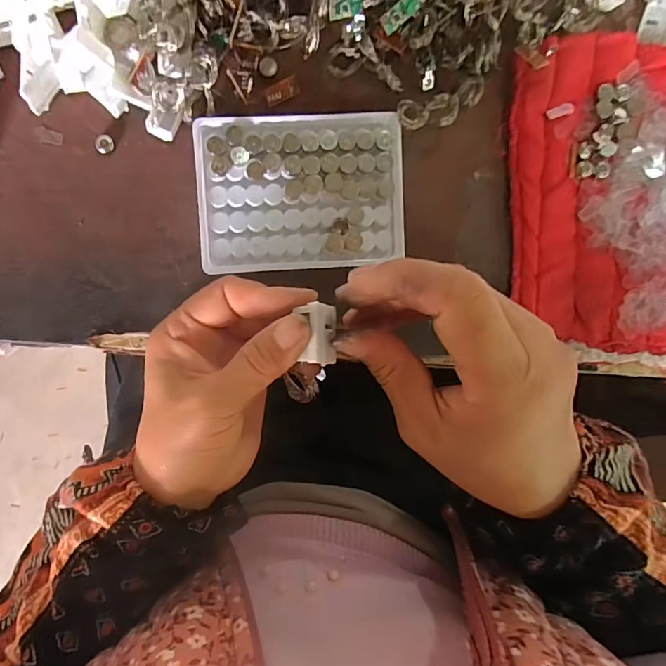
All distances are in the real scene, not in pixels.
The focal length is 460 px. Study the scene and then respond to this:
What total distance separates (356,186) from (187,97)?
119mm

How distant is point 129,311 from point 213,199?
0.091 meters

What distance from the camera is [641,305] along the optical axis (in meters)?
0.358

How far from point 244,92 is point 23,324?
0.677 feet

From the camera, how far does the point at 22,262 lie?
10.92 inches

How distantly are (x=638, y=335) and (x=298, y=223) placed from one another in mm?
252

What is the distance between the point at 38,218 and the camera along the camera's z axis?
0.903 feet

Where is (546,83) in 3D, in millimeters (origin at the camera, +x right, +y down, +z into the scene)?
(135, -161, 339)

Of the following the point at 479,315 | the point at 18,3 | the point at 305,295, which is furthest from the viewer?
the point at 18,3

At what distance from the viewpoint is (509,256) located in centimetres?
34.3

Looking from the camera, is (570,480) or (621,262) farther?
(621,262)

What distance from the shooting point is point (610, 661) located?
214 mm

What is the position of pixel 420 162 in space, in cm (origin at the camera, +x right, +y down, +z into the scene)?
(5.5, -11.3, 33.2)

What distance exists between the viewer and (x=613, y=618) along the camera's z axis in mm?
250

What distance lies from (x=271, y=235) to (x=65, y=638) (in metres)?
0.263

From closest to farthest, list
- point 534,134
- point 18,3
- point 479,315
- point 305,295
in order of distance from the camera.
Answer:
point 479,315 < point 305,295 < point 18,3 < point 534,134

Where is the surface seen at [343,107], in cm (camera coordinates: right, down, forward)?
(0.3, -15.0, 32.5)

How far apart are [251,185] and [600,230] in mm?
240

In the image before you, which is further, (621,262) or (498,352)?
(621,262)

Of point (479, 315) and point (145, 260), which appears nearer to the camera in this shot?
point (479, 315)

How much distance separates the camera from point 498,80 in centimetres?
33.7

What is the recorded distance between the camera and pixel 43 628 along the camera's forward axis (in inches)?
8.40

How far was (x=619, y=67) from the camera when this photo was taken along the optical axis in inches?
13.76
